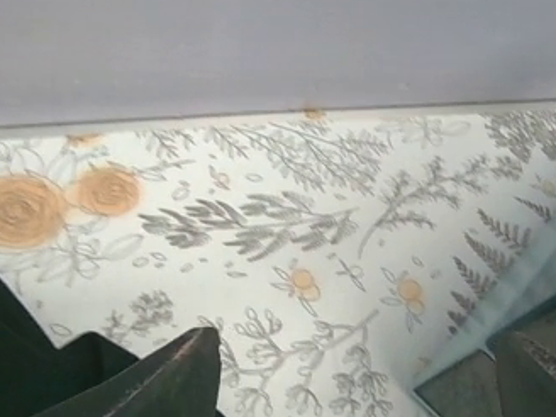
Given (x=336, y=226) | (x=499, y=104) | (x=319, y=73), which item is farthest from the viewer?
(x=499, y=104)

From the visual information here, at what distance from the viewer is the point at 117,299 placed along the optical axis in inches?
12.41

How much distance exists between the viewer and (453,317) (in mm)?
343

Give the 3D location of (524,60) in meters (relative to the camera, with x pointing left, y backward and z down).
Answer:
(-0.155, -0.409, -0.093)

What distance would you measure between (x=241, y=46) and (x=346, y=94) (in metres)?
0.080

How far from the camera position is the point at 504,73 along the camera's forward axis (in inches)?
16.44

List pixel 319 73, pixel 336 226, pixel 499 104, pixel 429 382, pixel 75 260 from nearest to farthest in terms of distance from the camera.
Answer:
1. pixel 429 382
2. pixel 75 260
3. pixel 336 226
4. pixel 319 73
5. pixel 499 104

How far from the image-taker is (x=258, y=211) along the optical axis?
1.150 feet

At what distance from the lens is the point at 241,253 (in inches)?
13.29

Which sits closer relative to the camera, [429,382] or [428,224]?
[429,382]

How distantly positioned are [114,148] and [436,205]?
17.6 cm

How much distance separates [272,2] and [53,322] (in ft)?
0.581

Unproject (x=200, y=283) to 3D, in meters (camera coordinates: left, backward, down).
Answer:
(0.036, -0.326, 0.037)

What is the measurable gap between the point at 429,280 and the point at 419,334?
0.032 metres

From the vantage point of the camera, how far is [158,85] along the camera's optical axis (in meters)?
0.356

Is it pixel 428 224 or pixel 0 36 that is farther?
pixel 428 224

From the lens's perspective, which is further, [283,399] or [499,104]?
[499,104]

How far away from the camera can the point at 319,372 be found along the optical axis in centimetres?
31.6

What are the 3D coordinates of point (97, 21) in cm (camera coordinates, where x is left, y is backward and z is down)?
(7.8, -31.2, -8.2)

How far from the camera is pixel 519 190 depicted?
15.42 inches

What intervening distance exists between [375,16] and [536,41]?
11.5 cm

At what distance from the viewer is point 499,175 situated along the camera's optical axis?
0.393m

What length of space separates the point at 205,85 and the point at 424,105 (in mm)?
145
